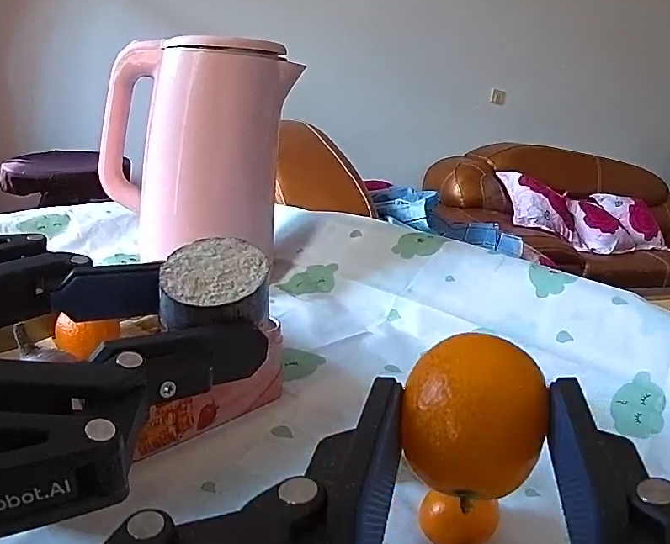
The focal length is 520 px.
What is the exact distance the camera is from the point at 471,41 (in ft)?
8.728

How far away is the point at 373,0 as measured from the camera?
2.442 meters

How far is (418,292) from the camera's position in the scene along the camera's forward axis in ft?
1.496

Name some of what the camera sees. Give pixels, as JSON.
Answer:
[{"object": "mandarin", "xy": [459, 520]}]

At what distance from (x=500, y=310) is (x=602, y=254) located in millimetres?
2298

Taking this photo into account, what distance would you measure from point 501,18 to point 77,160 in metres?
2.391

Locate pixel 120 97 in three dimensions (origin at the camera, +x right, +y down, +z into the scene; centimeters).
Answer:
(-22.2, -16.5, 46.4)

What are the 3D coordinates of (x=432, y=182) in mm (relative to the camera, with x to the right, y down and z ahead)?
(519, -489, 2740)

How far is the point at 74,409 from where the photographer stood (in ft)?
0.355

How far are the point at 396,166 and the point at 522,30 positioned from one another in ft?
3.789

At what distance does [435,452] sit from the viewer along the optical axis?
106 millimetres

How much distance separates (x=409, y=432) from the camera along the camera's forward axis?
0.111 metres

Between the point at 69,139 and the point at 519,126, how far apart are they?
2547 millimetres

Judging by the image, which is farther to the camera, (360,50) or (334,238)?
(360,50)

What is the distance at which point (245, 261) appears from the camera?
0.547ft

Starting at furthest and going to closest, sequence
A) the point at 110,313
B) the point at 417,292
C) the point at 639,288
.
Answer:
the point at 639,288 > the point at 417,292 > the point at 110,313

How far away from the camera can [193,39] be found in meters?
0.404

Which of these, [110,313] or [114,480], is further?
[110,313]
